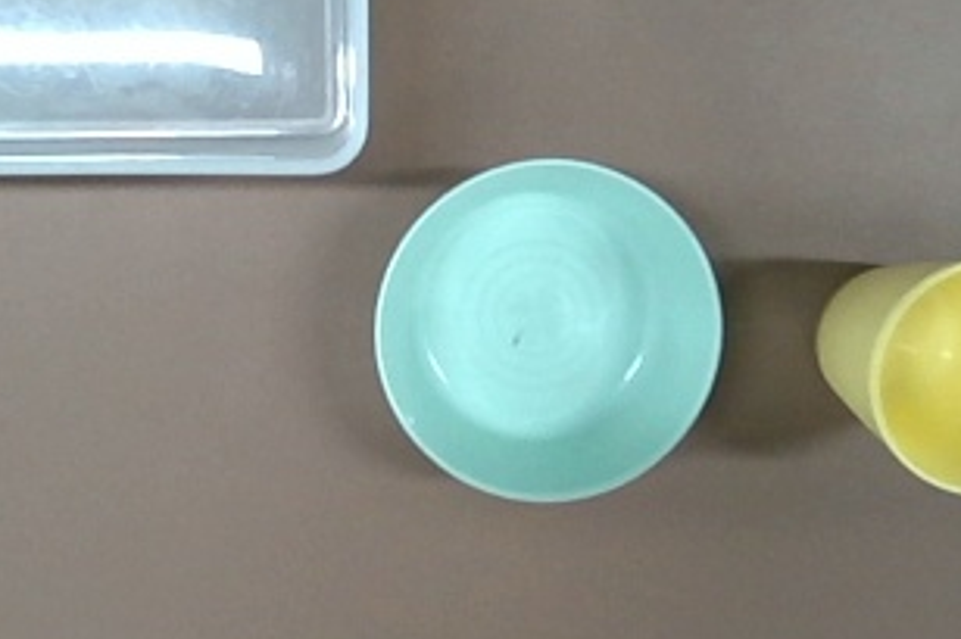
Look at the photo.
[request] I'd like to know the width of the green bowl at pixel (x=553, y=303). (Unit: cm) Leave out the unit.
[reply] 12.2
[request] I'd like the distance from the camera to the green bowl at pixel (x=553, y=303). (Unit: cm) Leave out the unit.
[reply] 45.6
